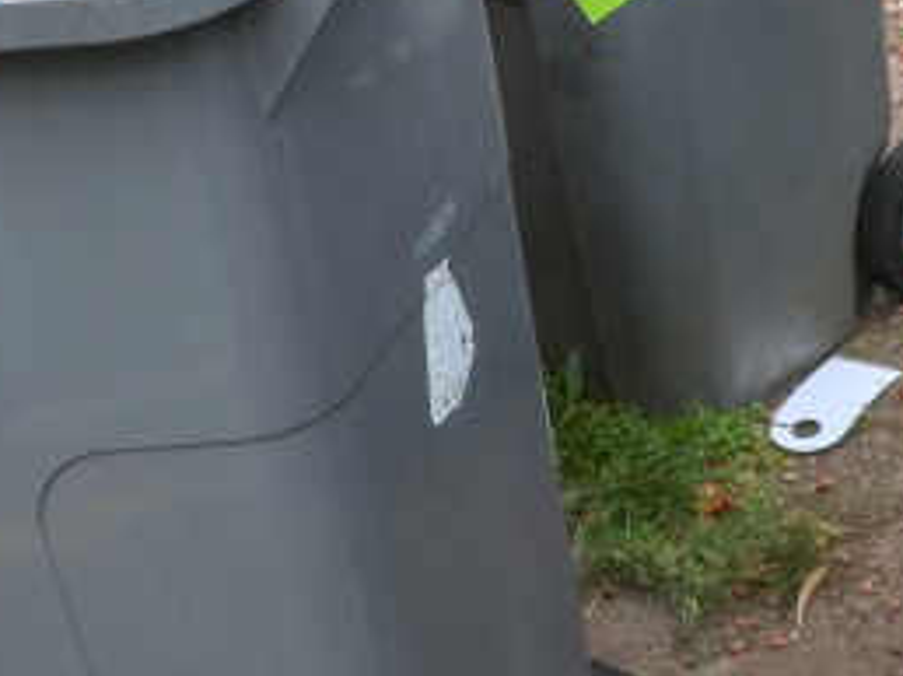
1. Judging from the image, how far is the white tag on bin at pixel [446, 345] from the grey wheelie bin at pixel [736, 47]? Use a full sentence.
In the real scene, the white tag on bin at pixel [446, 345] and the grey wheelie bin at pixel [736, 47] are separated by 90 cm, point to point.
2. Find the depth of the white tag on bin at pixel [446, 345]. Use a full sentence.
The estimated depth of the white tag on bin at pixel [446, 345] from the camera is 191 cm.
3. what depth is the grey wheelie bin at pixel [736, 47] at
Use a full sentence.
From the lens, the grey wheelie bin at pixel [736, 47] is about 277 cm away.
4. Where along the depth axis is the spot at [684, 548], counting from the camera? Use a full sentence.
In camera coordinates, the spot at [684, 548] has a depth of 269 cm.
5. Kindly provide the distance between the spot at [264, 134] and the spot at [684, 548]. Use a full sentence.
Measured point to point, the spot at [264, 134] and the spot at [684, 548] are 112 cm apart.
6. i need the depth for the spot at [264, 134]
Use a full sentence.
From where the picture was taken, the spot at [264, 134] is about 168 cm away.
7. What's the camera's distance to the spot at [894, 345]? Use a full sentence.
Measured from the camera, the spot at [894, 345] is 305 cm away.
